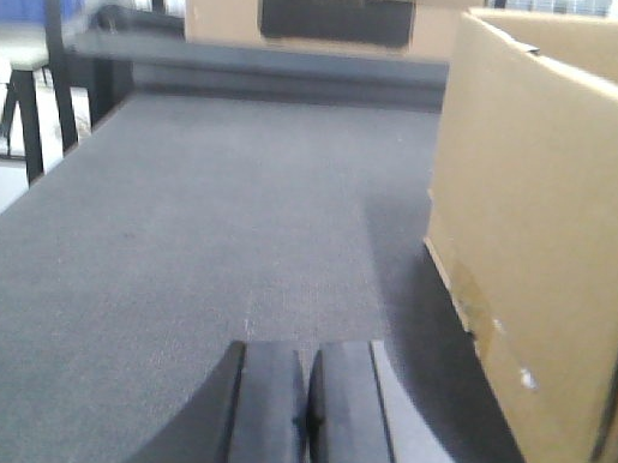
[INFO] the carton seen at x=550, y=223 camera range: 0.290 meters
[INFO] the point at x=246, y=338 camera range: 0.405 meters
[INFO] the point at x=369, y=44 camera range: 1.015 meters
